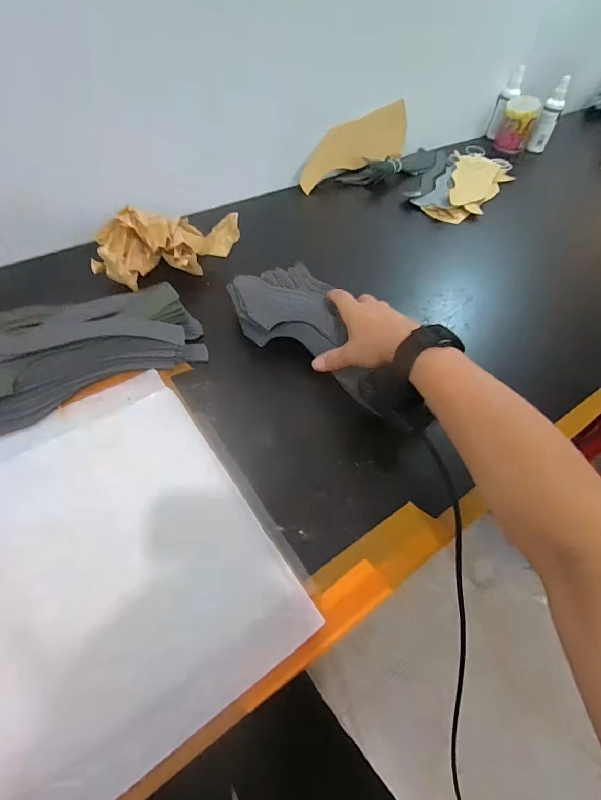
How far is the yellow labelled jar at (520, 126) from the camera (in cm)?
85.2
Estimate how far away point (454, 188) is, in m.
0.737
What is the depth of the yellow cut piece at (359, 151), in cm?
72.2
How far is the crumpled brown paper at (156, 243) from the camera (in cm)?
52.7
